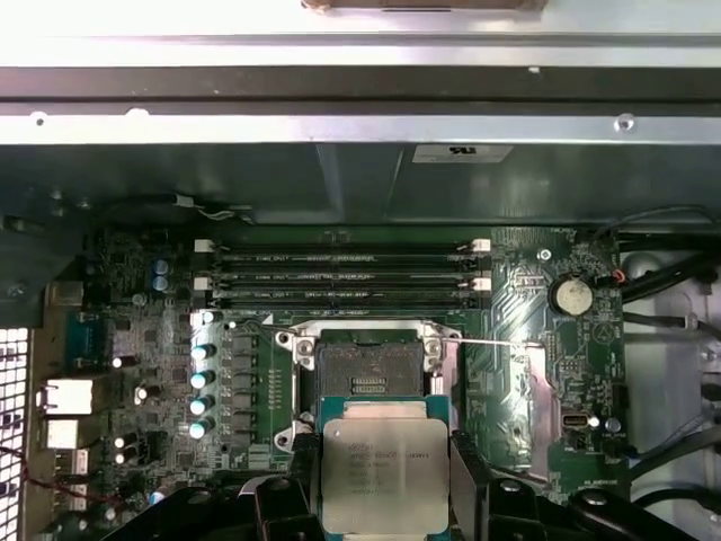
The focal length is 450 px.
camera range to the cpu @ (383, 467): 15 cm
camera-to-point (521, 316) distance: 25 cm
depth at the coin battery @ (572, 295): 24 cm
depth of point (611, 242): 25 cm
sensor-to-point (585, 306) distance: 24 cm
